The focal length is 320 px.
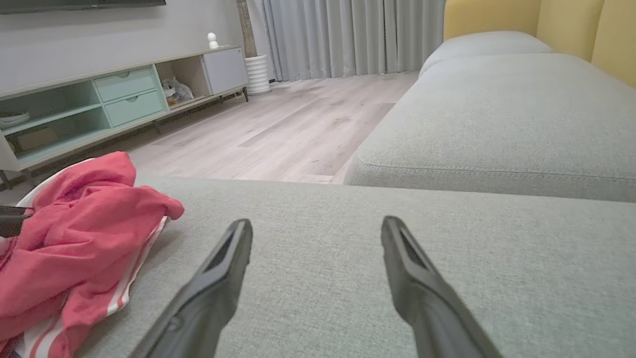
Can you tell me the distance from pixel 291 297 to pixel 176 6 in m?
3.05

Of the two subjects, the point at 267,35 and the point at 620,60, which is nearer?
the point at 620,60

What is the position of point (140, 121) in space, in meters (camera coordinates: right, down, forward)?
(-1.134, -0.368, 2.058)

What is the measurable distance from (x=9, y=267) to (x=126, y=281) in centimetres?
7.5

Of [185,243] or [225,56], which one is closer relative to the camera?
[185,243]

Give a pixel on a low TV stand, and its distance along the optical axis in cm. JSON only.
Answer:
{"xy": [91, 105], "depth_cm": 181.5}

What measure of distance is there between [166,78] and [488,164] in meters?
2.64

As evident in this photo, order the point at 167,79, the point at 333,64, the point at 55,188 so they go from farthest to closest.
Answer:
the point at 333,64
the point at 167,79
the point at 55,188

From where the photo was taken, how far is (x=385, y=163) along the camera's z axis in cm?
53.2

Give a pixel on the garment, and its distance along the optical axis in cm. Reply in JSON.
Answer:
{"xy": [58, 248], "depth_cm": 21.1}

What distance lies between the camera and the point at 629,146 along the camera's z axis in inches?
16.87

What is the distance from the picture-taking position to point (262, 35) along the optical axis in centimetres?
370.0

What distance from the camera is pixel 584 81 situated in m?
0.74

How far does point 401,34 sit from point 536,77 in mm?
2735

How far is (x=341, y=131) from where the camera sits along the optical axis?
6.018ft

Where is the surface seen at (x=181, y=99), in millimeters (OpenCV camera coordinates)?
(-1062, -615, 2533)

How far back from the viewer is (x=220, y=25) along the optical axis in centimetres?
310.3

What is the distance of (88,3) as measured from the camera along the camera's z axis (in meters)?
1.96

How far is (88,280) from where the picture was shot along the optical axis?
0.725ft
